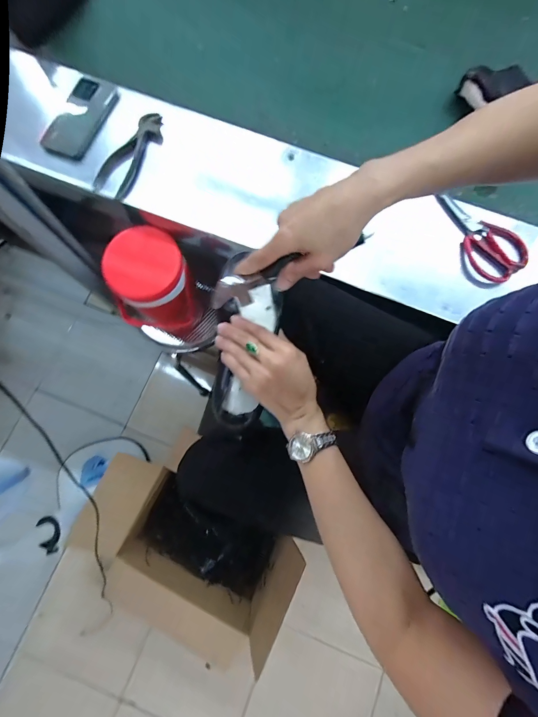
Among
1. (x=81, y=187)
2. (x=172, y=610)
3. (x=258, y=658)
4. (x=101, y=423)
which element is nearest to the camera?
(x=81, y=187)

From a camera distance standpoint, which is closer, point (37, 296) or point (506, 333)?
point (506, 333)

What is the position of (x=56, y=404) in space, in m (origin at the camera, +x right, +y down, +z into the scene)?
(-0.842, 0.181, 1.213)

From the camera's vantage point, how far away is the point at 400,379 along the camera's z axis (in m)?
0.448

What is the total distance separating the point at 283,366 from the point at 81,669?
4.744ft

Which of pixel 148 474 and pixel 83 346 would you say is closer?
pixel 148 474

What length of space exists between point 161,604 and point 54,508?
46.0 cm

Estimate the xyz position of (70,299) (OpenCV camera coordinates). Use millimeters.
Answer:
(-878, -260, 1352)

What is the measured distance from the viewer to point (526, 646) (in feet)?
0.463

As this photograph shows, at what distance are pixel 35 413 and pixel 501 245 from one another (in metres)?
1.506

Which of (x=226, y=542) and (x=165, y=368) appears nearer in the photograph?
(x=226, y=542)

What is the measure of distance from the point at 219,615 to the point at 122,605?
29.0cm

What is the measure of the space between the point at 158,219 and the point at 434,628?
2.141ft

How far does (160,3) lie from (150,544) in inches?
61.49

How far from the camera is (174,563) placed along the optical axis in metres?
1.052

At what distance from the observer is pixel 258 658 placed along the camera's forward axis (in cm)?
78.3

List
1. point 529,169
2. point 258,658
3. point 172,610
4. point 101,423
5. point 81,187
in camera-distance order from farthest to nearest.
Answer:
point 101,423
point 172,610
point 258,658
point 81,187
point 529,169

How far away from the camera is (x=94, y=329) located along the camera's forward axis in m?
1.337

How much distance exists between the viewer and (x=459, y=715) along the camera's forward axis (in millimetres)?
203

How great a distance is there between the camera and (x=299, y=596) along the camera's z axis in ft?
3.862

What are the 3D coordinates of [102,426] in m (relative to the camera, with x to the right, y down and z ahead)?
(-0.654, 0.266, 1.205)

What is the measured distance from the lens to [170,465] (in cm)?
116.7

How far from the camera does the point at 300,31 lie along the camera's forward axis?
0.760 metres
